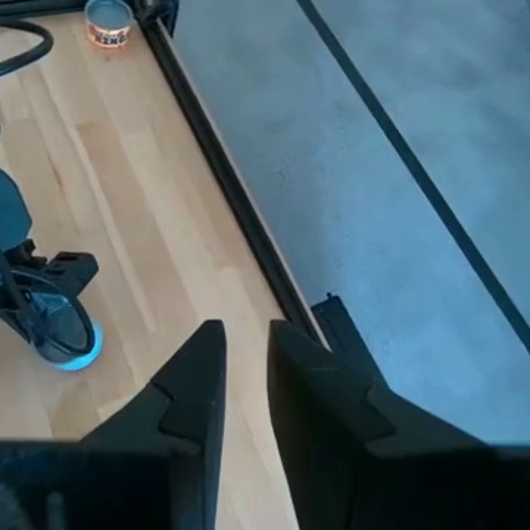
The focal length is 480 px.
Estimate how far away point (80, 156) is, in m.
0.598
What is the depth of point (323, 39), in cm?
207.7
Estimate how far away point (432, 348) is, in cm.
158.6
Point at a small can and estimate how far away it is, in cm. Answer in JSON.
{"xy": [102, 30], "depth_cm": 65.0}
